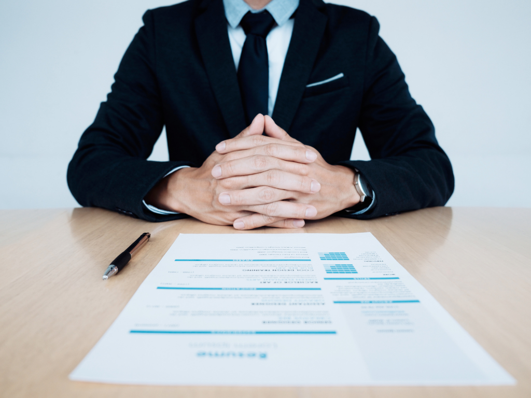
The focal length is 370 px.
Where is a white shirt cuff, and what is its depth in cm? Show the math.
Position in the image: (158, 209)
Edges: (155, 213), (179, 166)
Apparent span = √((179 - 155)² + (213 - 166)²) = 53 px
Physical span ≈ 6.2 cm
Distance = focal length × physical span / apparent span = 370 × 6.2 / 53 = 43.3 cm
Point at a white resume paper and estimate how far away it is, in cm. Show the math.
Position in the image: (287, 318)
Edges: (121, 315), (513, 379)
Apparent span = √((513 - 121)² + (379 - 315)²) = 397 px
Physical span ≈ 25.0 cm
Distance = focal length × physical span / apparent span = 370 × 25.0 / 397 = 23.3 cm
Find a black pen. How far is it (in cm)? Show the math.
Position in the image: (126, 256)
Edges: (103, 279), (149, 233)
Apparent span = √((149 - 103)² + (279 - 233)²) = 65 px
Physical span ≈ 5.4 cm
Distance = focal length × physical span / apparent span = 370 × 5.4 / 65 = 30.7 cm
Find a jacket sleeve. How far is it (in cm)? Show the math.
Position in the image: (124, 138)
Edges: (111, 209), (148, 10)
Apparent span = √((148 - 111)² + (209 - 10)²) = 202 px
Physical span ≈ 31.9 cm
Distance = focal length × physical span / apparent span = 370 × 31.9 / 202 = 58.4 cm
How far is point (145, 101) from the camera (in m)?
0.668
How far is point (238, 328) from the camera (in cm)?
23.1
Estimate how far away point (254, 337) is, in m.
0.224
